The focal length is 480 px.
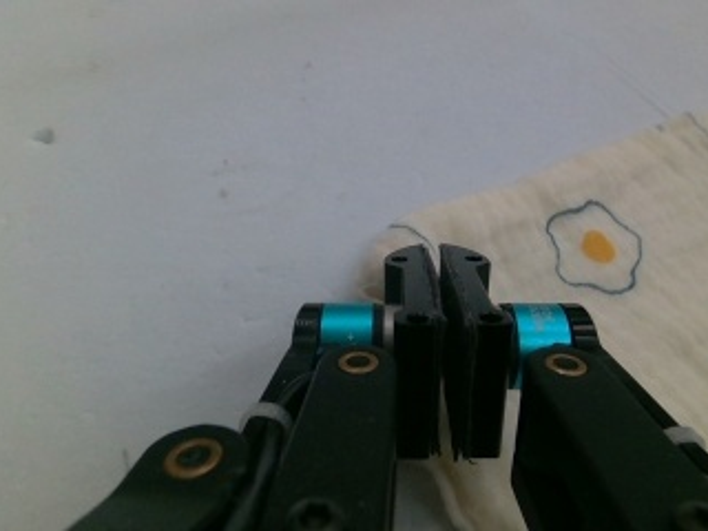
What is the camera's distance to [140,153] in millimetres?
147

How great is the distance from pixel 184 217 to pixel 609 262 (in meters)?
0.118

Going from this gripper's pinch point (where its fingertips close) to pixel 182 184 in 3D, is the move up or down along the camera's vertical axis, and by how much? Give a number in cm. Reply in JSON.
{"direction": "up", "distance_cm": 3.1}

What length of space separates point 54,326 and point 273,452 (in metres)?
0.082

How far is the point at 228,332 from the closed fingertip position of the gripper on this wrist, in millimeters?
47

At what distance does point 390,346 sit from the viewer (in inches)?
3.19

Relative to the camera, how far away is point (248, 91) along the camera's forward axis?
16.3 centimetres

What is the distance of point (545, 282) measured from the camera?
12.5cm

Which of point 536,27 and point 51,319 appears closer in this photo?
point 51,319

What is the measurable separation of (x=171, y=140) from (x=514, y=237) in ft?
0.350

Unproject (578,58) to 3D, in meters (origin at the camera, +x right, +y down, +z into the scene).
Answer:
(0.087, -0.080, 0.180)

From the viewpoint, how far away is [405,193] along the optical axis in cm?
14.1

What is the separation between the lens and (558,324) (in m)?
0.078

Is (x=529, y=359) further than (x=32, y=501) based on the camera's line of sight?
No

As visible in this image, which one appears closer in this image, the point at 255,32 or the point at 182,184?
the point at 182,184

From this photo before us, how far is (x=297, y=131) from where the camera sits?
15.4 centimetres

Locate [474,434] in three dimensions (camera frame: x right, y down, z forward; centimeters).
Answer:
(2.0, 2.8, 7.9)

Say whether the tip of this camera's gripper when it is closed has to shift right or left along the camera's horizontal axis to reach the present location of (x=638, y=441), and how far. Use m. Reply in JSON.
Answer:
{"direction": "right", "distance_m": 0.016}

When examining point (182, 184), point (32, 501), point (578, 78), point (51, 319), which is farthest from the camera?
point (578, 78)

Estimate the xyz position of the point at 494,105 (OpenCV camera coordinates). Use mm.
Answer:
(49, -56, 164)

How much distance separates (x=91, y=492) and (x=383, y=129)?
122 mm

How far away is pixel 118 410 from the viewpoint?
0.106 metres

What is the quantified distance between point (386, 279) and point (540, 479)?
4.5cm

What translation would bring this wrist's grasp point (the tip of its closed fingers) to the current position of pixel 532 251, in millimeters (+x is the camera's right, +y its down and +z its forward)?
(32, -11, 18)

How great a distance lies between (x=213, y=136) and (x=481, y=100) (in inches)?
3.56

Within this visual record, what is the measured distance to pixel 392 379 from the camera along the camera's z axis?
6.7 cm

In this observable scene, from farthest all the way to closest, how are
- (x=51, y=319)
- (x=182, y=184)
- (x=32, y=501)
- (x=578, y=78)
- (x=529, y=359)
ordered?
(x=578, y=78) → (x=182, y=184) → (x=51, y=319) → (x=32, y=501) → (x=529, y=359)
